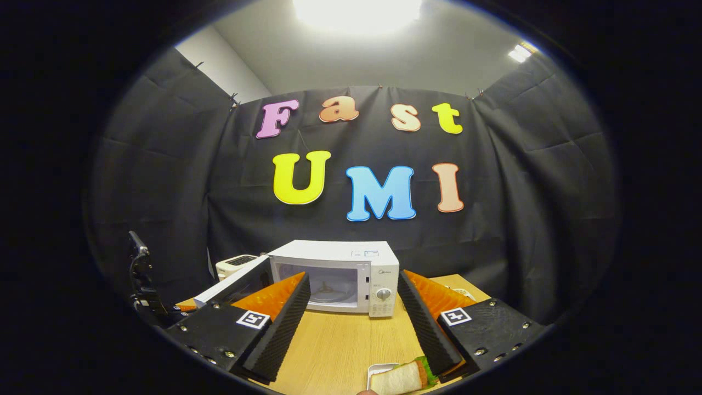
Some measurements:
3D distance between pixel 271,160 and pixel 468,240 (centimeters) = 120
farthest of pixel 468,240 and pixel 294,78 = pixel 294,78
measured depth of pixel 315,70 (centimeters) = 170
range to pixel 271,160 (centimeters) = 89
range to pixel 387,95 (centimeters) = 97
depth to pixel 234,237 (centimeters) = 81
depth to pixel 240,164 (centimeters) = 88
